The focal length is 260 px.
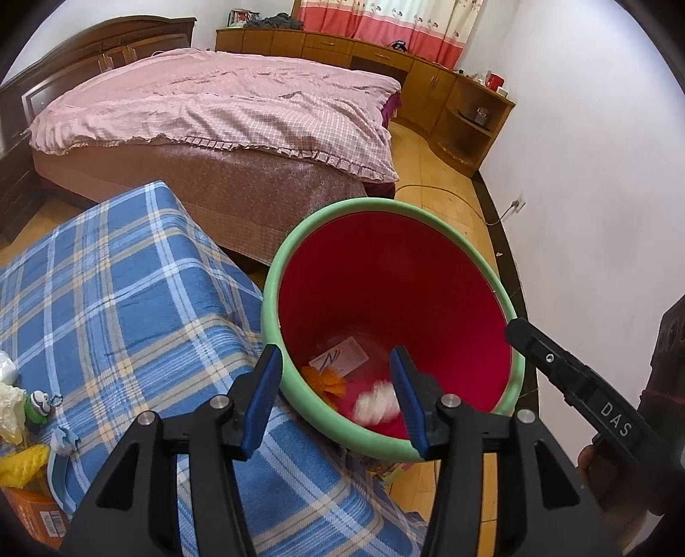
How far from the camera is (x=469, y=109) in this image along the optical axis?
1.73 m

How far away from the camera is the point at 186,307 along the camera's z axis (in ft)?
0.59

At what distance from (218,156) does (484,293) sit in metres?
0.61

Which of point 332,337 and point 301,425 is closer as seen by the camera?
point 301,425

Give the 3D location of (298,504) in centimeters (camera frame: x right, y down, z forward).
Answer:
(-2.6, 13.8, 12.0)

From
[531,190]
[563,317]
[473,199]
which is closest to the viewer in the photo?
[563,317]

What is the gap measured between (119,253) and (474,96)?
2.54m

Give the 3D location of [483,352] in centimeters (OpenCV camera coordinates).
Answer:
(15.7, 7.5, 24.8)

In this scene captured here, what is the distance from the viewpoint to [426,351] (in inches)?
14.40

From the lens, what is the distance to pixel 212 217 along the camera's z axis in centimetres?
64.8

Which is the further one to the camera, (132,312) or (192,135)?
(192,135)

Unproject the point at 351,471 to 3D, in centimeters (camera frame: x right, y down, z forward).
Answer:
(1.0, 16.2, 18.5)

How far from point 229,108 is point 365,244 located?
1.876ft

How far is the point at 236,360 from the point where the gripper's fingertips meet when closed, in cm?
8.4

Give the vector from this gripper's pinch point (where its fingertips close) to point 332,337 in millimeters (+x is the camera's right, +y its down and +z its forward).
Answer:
(-11, 51, 286)

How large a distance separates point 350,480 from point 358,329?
285 mm

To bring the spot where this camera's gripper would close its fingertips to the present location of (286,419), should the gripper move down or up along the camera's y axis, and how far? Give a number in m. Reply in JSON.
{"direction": "down", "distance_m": 0.055}

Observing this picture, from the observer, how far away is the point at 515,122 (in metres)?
1.31

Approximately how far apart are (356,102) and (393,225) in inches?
28.47

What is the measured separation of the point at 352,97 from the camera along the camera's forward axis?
77.7cm

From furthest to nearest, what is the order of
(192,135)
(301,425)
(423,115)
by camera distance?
1. (423,115)
2. (192,135)
3. (301,425)

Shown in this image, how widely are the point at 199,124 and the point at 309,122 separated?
0.981ft

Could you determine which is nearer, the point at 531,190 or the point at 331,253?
the point at 331,253

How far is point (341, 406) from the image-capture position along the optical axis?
1.134ft

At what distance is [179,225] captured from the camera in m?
0.24

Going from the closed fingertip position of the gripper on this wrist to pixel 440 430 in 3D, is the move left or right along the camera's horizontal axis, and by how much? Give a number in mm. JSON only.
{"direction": "right", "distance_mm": 31}

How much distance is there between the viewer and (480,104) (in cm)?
163.1
